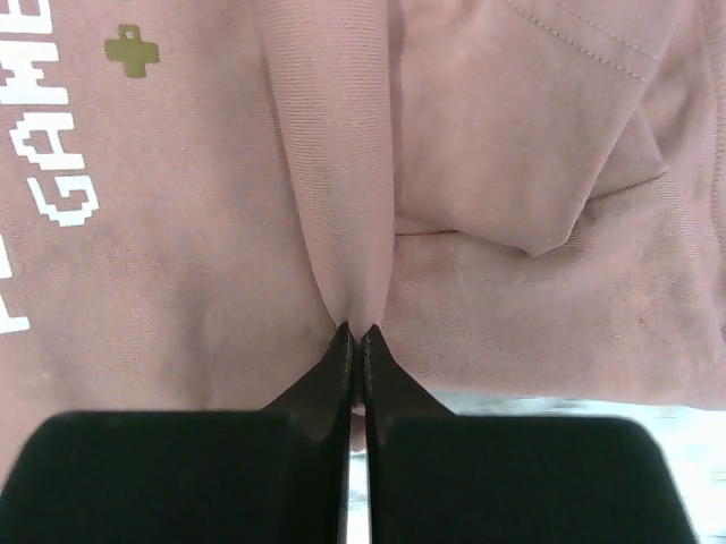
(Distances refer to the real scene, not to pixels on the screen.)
The distance separating the spot at pixel (x=201, y=37) and the spot at pixel (x=222, y=98) is roughly 1.6cm.
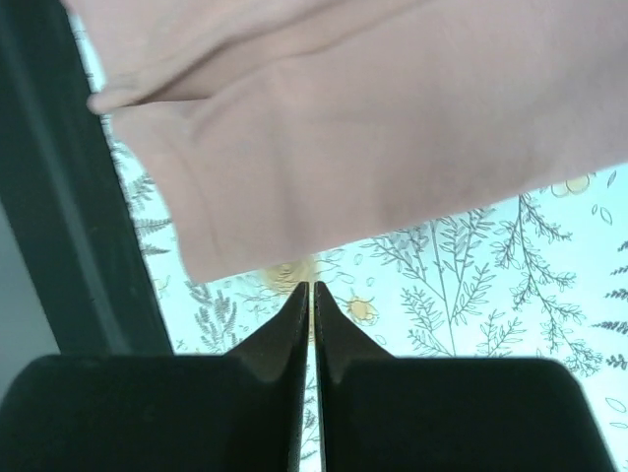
The distance separating the spot at pixel (x=443, y=20) and the spot at pixel (x=374, y=336) is roughly 17.7cm.
